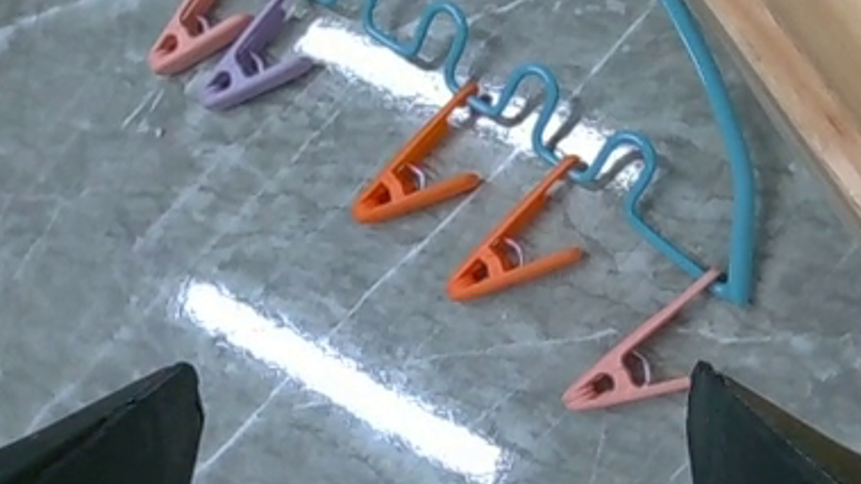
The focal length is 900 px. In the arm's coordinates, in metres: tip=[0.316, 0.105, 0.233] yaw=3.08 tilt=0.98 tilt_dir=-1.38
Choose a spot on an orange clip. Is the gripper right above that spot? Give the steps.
Orange clip: at (494, 269)
Where the gripper would land: (653, 357)
Offset right in the picture ≈ -0.062 m
Offset up in the picture ≈ 0.036 m
Picture right, in the arm's axes = (cos(yaw), sin(yaw)) = (cos(3.08), sin(3.08)) = (-0.998, 0.062)
Picture up, in the arm's axes = (-sin(yaw), cos(yaw)) = (-0.062, -0.998)
Move = offset right × picture right + offset up × picture up = -0.062 × (-0.998, 0.062) + 0.036 × (-0.062, -0.998) = (0.060, -0.040) m
Target = tip + move = (0.316, 0.105) + (0.060, -0.040) = (0.376, 0.065) m
Length of the move = √(0.060² + (-0.040)²) = 0.072 m
Lined up (within 0.02 m)? 0.072 ≥ 0.02, so no
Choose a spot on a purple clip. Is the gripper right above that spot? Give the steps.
Purple clip: at (241, 76)
Where the gripper would land: (653, 357)
Offset right in the picture ≈ -0.184 m
Offset up in the picture ≈ 0.128 m
Picture right, in the arm's axes = (cos(yaw), sin(yaw)) = (cos(3.08), sin(3.08)) = (-0.998, 0.062)
Picture up, in the arm's axes = (-sin(yaw), cos(yaw)) = (-0.062, -0.998)
Move = offset right × picture right + offset up × picture up = -0.184 × (-0.998, 0.062) + 0.128 × (-0.062, -0.998) = (0.176, -0.139) m
Target = tip + move = (0.316, 0.105) + (0.176, -0.139) = (0.492, -0.034) m
Length of the move = √(0.176² + (-0.139)²) = 0.224 m
Lined up (within 0.02 m)? 0.224 ≥ 0.02, so no
